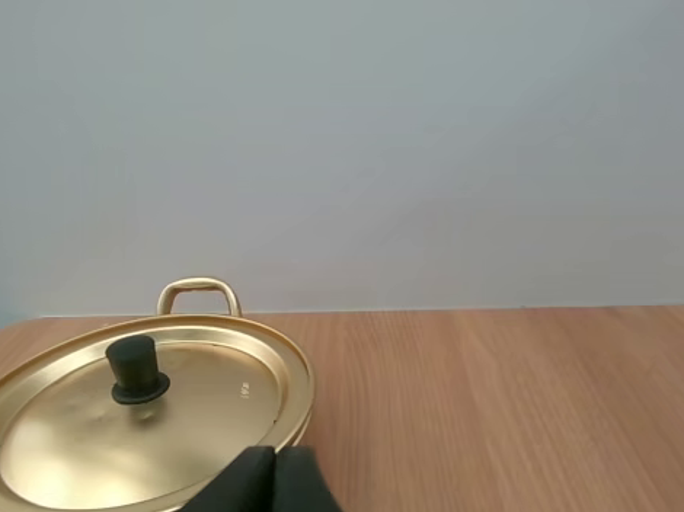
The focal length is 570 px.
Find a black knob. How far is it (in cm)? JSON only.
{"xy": [141, 383], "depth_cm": 26.9}
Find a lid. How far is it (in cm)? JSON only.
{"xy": [112, 426], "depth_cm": 25.6}
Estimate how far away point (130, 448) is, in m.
0.240
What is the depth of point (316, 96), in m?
0.417
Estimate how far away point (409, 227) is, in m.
0.467
